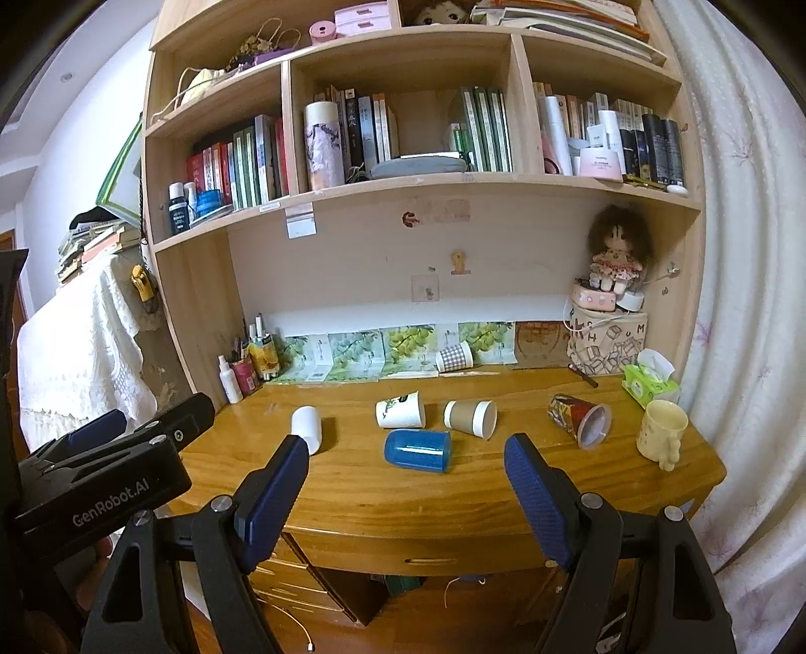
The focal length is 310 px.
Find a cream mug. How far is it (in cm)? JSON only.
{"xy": [661, 434], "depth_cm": 37.6}
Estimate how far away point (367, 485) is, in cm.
47.6
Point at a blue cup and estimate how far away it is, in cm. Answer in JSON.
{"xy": [417, 450], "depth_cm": 47.7}
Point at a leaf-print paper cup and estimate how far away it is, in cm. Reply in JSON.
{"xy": [399, 409], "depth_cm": 57.5}
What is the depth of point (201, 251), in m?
0.646
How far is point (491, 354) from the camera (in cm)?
83.7
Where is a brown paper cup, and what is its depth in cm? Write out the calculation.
Pixel: (470, 418)
Edges: (442, 418), (496, 420)
Size in the image = sqrt((496 - 442)^2 + (420 - 418)^2) = 54 px
Actual size: about 9.9 cm
Distance = focal length * actual size / size in the image = 310 * 9.9 / 54 = 56.8 cm
